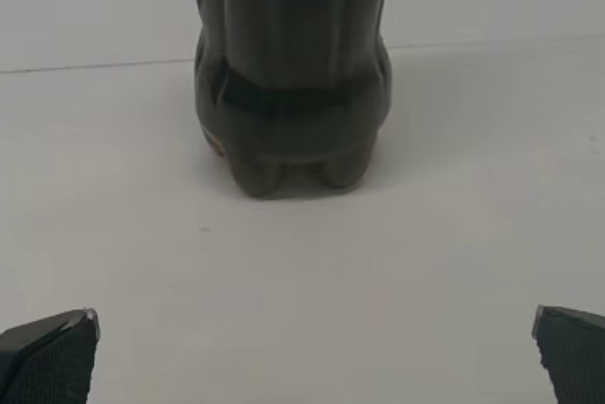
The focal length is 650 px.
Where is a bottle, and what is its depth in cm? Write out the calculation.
Position in the image: (291, 52)
Edges: (200, 32), (380, 30)
Apparent size = √((380 - 200)² + (32 - 30)²) = 180 px
True size ≈ 5.1 cm
Depth = focal length × true size / apparent size = 650 × 5.1 / 180 = 18.4 cm
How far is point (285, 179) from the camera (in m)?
0.21
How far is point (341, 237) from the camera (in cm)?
20.3
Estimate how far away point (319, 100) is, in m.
0.19
